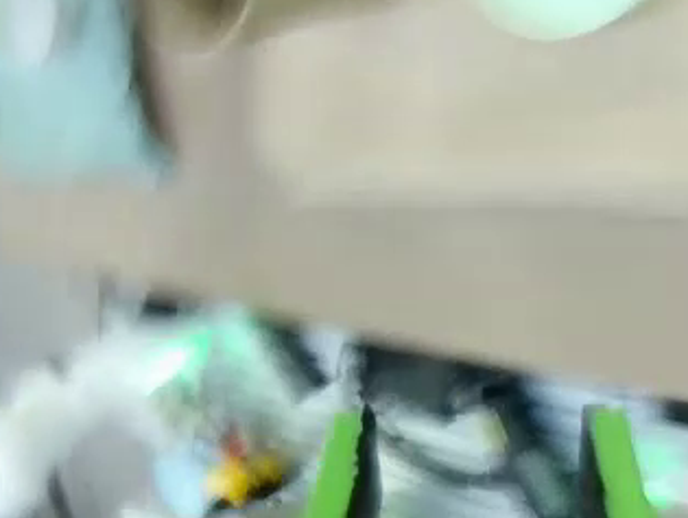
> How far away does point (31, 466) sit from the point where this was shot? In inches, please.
35.5
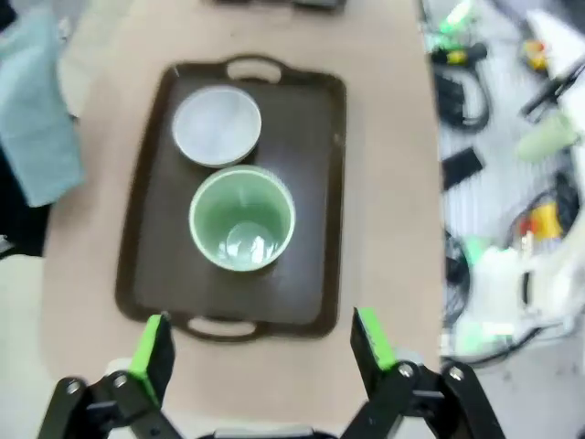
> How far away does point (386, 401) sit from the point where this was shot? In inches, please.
3.3
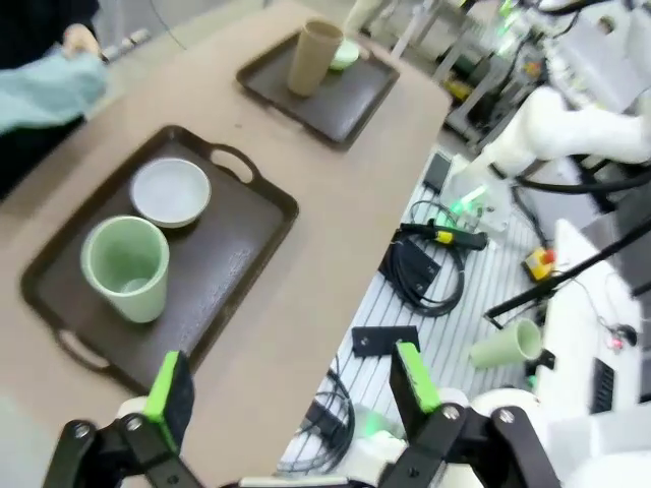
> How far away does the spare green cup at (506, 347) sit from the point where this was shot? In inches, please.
26.9
